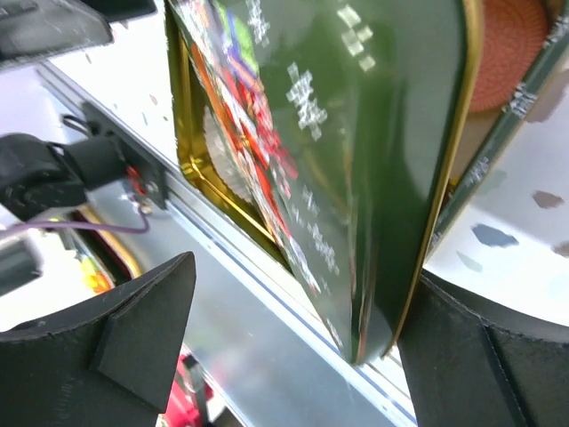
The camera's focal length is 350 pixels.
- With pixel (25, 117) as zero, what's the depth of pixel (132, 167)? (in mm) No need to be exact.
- Around -167mm, I think.
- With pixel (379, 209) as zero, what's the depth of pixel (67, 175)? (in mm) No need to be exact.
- Around 310mm, I think.
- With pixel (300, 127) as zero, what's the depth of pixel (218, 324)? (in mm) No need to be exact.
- Around 438mm, I think.
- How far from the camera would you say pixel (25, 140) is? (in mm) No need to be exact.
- Its depth is about 375mm.
